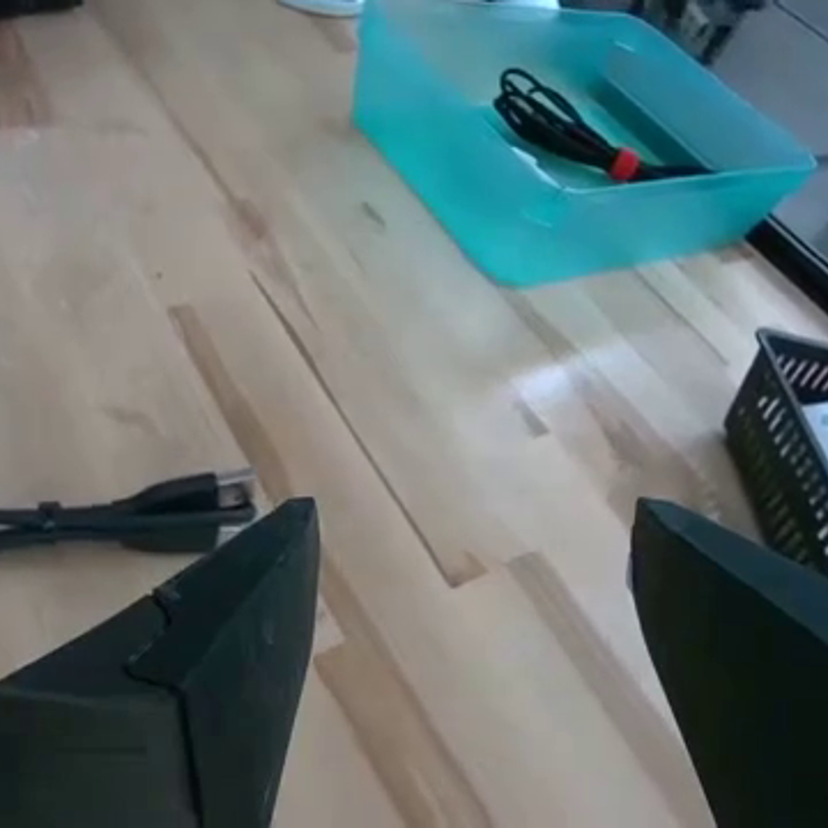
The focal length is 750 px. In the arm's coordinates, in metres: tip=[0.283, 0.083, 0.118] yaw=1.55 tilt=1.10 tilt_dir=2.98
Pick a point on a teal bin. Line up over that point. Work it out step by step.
Teal bin: at (543, 219)
Where the gripper would land: (327, 794)
Gap right in the image ≈ 0.076 m
Gap up in the image ≈ 0.247 m
Image right, in the arm's axes = (cos(yaw), sin(yaw)) = (cos(1.55), sin(1.55)) = (0.021, 1.000)
Image up, in the arm's axes = (-sin(yaw), cos(yaw)) = (-1.000, 0.021)
Move = gap right × image right + gap up × image up = 0.076 × (0.021, 1.000) + 0.247 × (-1.000, 0.021) = (-0.245, 0.081) m
New position = tip + move = (0.283, 0.083) + (-0.245, 0.081) = (0.038, 0.164) m
Length of the move = √((-0.245)² + 0.081²) = 0.258 m
Already lined up (within 0.02 m)? 0.258 ≥ 0.02, so no
